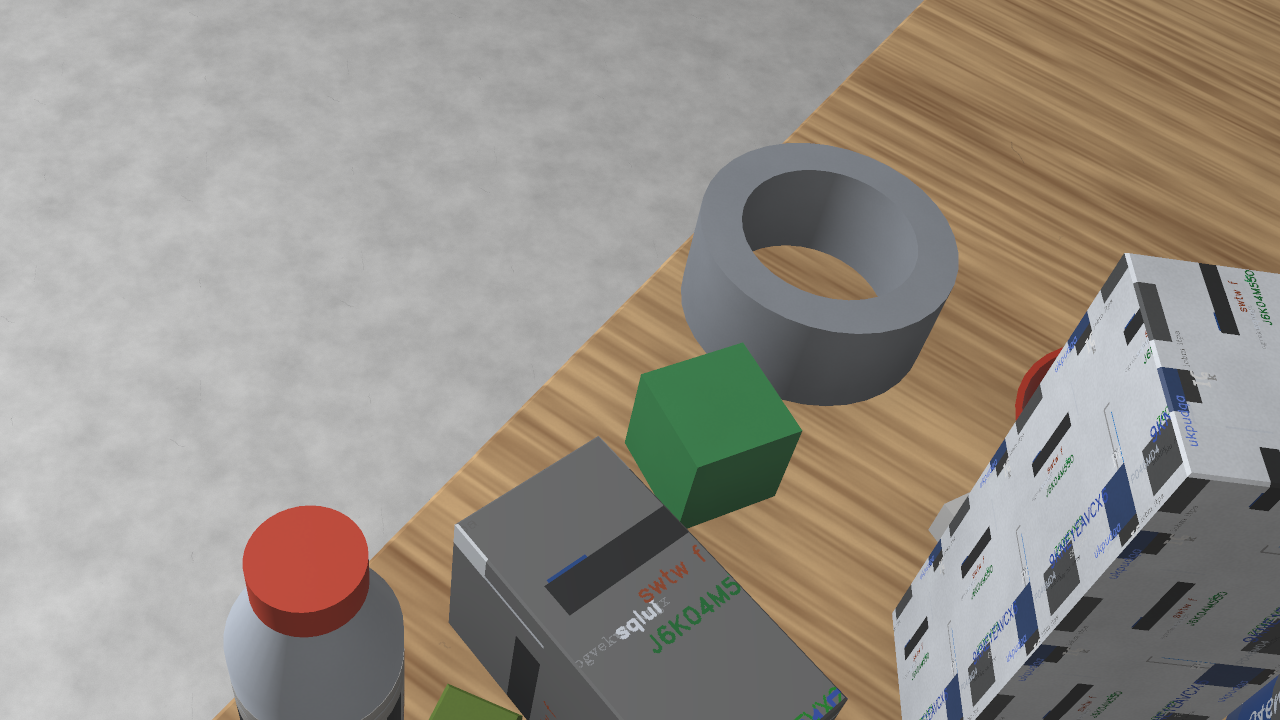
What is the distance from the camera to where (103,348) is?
4.854 ft

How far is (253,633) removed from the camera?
0.317 m

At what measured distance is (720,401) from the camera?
46.7 centimetres

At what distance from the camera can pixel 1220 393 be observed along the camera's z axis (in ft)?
0.962

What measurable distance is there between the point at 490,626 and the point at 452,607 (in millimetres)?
27

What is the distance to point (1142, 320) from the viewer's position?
30.6cm

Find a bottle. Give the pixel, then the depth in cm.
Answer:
[314,624], 30.5 cm

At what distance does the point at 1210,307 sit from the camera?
31.1 centimetres

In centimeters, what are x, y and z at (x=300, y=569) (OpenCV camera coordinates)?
(-8.3, 5.1, 30.6)

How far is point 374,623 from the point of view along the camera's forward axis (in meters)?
0.326

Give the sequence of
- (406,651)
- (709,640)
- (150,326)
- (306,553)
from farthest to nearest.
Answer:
(150,326) → (406,651) → (709,640) → (306,553)

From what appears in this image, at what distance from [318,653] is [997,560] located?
0.652 ft

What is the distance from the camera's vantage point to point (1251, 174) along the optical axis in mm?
675

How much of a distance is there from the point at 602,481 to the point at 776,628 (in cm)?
7.3

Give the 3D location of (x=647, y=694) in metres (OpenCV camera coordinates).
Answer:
(0.002, 0.097, 0.366)

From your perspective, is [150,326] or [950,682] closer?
[950,682]

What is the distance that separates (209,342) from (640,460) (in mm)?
1139

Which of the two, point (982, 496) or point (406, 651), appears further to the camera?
point (406, 651)
